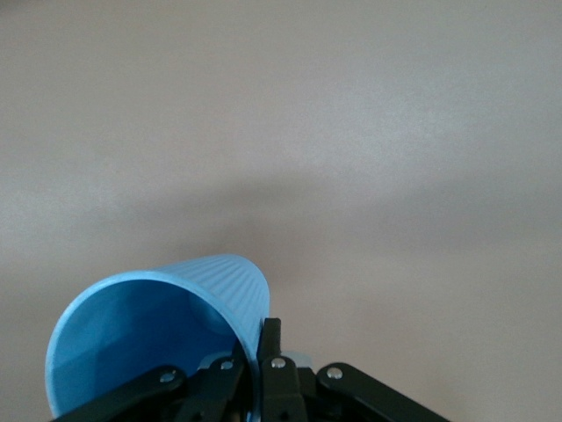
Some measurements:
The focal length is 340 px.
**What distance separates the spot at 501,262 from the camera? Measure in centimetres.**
Roughly 37.8 cm from the viewpoint.

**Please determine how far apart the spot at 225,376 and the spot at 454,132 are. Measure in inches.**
roughly 13.9 in

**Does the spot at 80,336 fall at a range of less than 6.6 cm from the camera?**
no

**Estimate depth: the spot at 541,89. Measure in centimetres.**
I'd estimate 35.1 cm.

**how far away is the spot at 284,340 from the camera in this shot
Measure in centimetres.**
About 41.0 cm.

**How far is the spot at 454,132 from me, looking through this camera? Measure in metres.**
It's 0.363 m away.

